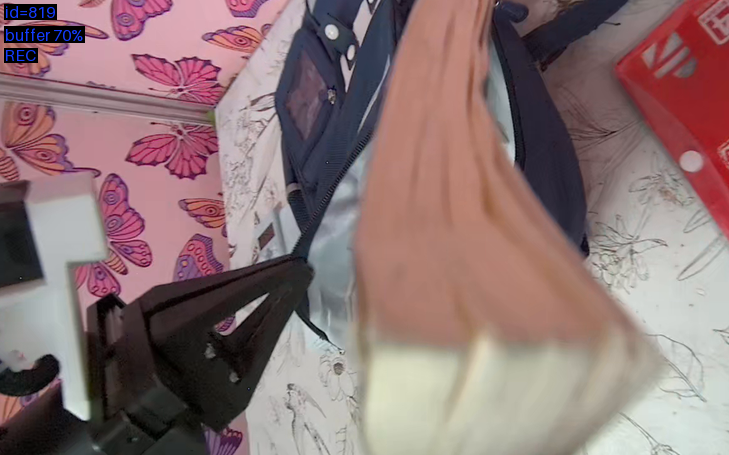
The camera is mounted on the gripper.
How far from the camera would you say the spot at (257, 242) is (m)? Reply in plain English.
Somewhere near 0.778 m.

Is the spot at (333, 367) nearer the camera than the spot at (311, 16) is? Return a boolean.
false

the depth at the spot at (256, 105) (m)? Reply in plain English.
Roughly 0.782 m.

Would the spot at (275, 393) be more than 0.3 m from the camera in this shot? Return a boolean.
true

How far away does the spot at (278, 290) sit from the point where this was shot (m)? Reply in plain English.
0.253 m from the camera.

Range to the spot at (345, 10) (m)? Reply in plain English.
Close to 0.438 m.

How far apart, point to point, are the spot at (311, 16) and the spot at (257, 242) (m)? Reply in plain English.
Around 0.403 m.

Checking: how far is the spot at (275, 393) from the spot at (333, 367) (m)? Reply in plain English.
Estimated: 0.187 m.

